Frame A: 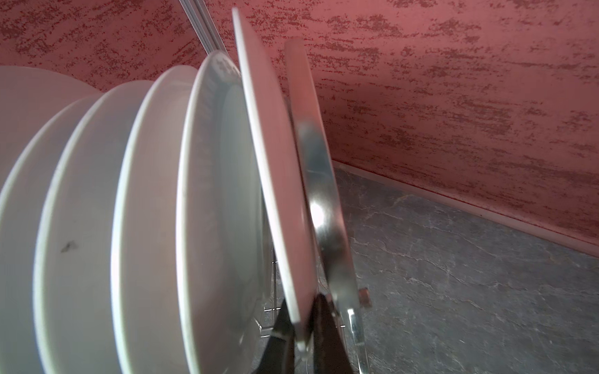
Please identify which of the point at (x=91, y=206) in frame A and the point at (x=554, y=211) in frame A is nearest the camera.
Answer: point at (x=91, y=206) in frame A
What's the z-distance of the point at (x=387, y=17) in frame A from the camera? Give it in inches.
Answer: 12.0
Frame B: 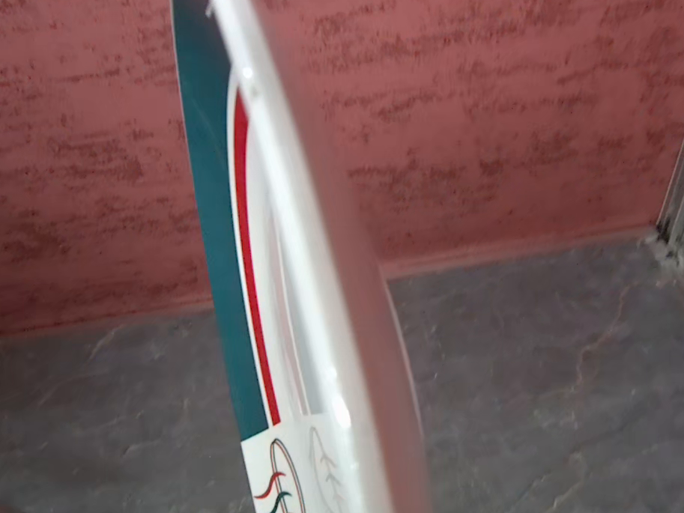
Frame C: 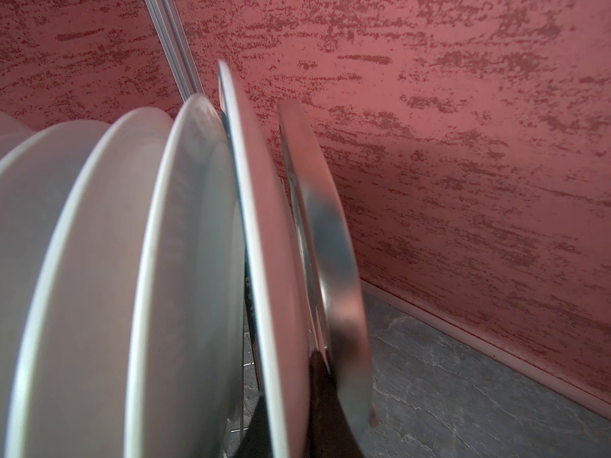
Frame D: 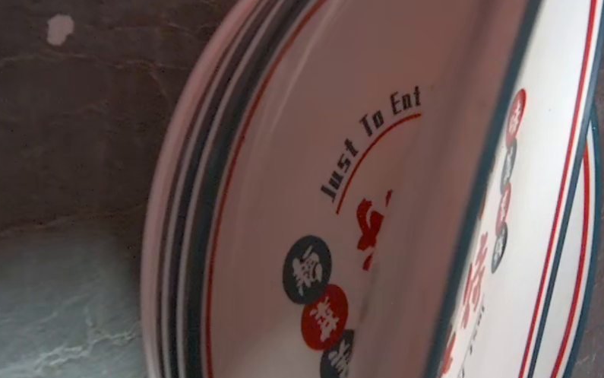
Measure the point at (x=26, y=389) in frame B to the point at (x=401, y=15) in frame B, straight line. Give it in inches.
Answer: 22.1
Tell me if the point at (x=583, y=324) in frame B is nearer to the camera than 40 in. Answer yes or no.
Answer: Yes
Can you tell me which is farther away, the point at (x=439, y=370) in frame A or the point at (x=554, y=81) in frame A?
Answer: point at (x=439, y=370) in frame A
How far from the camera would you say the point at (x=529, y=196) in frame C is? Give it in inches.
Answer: 11.0
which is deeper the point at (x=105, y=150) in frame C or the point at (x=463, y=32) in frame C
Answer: point at (x=463, y=32) in frame C
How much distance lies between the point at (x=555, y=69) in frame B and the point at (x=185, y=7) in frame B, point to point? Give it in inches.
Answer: 18.1
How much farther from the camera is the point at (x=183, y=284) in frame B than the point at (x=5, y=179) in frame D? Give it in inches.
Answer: 21.9
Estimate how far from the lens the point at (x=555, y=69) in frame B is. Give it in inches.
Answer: 19.3
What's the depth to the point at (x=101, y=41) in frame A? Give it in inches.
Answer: 15.5
